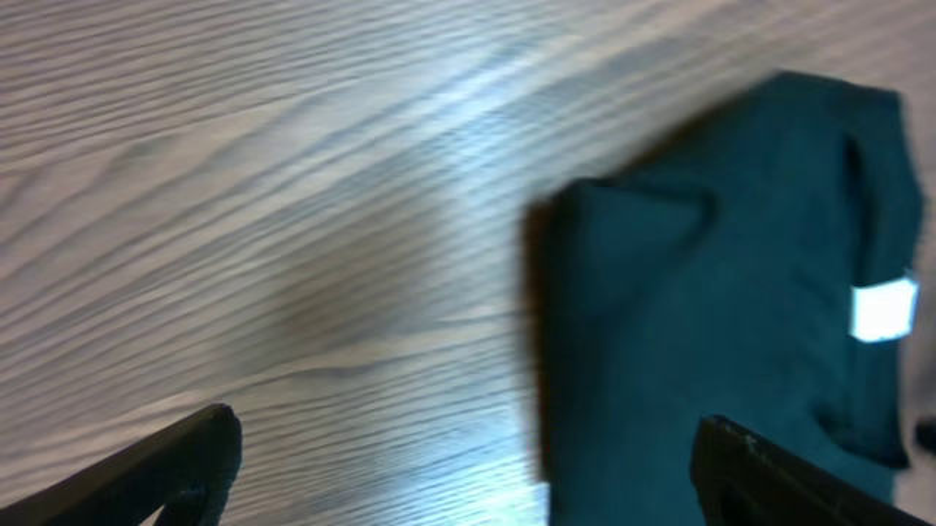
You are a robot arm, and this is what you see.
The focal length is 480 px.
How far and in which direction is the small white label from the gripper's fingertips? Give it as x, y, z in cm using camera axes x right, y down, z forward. 21.9, -1.4, 15.3
